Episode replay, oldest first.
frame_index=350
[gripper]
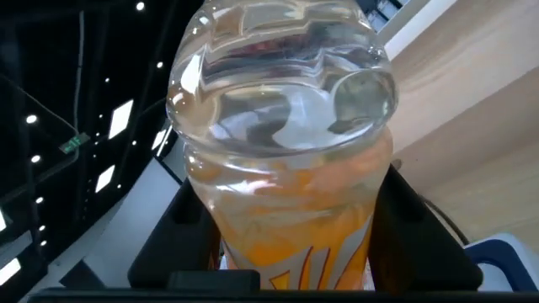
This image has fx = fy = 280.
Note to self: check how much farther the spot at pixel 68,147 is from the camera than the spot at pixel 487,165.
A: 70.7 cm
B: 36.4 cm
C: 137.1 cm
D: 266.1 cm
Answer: D
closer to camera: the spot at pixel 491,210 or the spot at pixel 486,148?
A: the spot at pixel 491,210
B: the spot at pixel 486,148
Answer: A
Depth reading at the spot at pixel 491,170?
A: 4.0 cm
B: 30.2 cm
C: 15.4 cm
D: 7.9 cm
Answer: B
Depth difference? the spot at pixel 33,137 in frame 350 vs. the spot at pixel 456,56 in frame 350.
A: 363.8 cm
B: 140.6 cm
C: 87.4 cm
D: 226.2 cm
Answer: D
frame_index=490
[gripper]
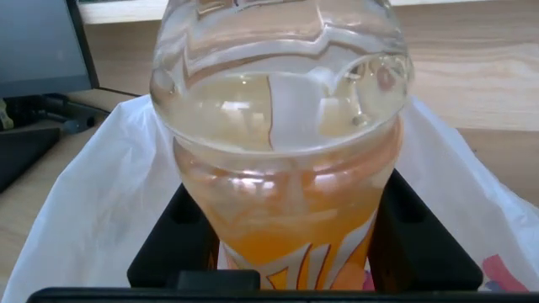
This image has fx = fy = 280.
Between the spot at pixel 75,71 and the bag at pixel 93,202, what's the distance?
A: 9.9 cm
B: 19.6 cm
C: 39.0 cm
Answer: B
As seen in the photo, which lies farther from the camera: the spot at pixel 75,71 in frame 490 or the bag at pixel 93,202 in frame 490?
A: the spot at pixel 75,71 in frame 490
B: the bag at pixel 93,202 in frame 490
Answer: A
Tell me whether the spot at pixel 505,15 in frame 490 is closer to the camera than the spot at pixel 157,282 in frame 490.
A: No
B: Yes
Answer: A
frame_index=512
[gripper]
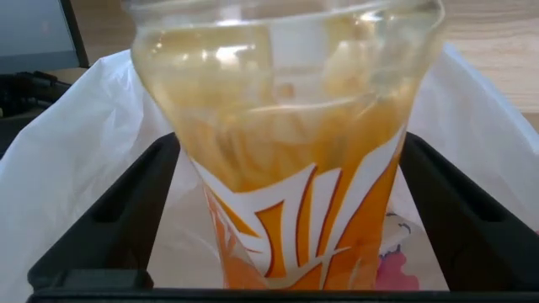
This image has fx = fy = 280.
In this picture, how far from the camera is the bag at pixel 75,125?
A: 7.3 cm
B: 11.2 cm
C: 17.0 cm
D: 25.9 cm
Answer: B
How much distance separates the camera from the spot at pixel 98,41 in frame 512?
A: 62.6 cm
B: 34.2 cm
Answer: B
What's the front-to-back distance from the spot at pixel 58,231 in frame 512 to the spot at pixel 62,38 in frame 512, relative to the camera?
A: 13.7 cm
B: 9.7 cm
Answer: A
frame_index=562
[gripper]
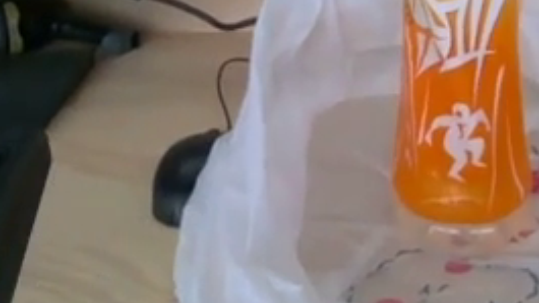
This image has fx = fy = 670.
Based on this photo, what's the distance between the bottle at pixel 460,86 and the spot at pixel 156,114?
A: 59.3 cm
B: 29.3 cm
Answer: B
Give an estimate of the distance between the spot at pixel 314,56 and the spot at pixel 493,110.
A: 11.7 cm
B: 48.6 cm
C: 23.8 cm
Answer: A
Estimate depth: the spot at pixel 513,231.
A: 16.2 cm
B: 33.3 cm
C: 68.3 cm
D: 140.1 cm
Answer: B
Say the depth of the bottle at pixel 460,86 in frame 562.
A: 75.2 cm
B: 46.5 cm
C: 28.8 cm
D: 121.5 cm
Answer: C
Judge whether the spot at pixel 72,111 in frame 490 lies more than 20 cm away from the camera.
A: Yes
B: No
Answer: A
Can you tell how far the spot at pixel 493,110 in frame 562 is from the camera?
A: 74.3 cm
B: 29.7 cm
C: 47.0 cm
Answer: B
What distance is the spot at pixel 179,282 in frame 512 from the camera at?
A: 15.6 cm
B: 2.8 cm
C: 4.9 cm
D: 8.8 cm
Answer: A
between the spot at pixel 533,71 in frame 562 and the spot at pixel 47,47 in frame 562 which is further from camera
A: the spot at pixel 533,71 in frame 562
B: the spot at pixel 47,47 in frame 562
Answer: B
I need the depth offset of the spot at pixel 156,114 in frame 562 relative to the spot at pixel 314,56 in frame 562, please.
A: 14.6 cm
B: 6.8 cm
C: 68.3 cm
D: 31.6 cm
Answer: A
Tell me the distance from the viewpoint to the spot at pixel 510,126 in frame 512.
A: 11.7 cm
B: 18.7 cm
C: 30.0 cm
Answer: A
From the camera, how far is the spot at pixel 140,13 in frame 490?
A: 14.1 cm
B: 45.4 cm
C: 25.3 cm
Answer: C
